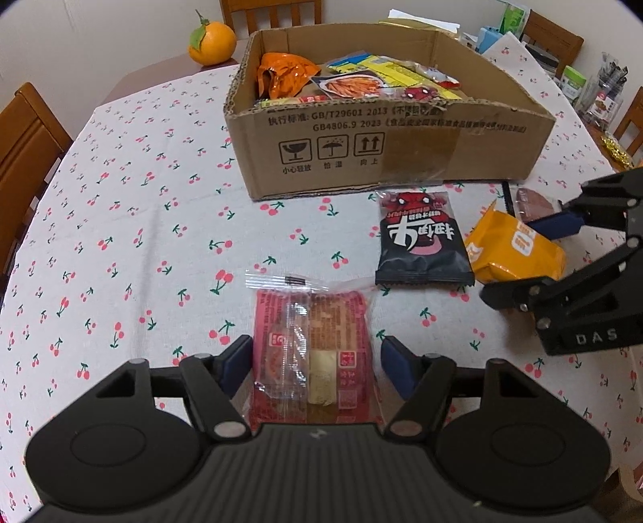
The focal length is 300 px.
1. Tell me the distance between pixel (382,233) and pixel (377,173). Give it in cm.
5.3
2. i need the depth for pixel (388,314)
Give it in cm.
17.1
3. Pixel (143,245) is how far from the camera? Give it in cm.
20.2
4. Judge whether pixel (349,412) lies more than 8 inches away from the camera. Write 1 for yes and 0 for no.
0
